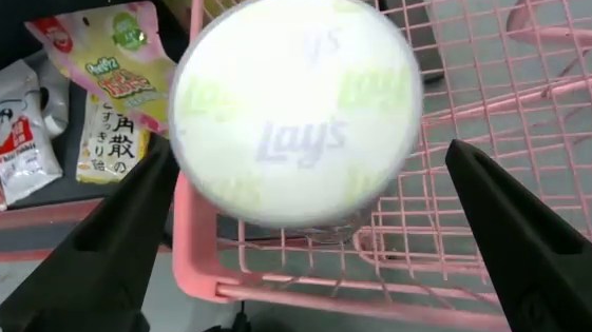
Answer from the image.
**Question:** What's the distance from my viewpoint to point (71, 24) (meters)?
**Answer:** around 0.324 meters

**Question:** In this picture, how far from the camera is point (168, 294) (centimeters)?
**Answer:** around 85.7 centimeters

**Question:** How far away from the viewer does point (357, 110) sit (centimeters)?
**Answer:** around 8.5 centimeters

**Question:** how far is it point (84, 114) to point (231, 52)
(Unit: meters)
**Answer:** around 0.588 meters

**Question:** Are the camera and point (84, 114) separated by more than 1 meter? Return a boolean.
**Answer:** false

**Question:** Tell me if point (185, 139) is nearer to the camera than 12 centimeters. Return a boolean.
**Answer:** true

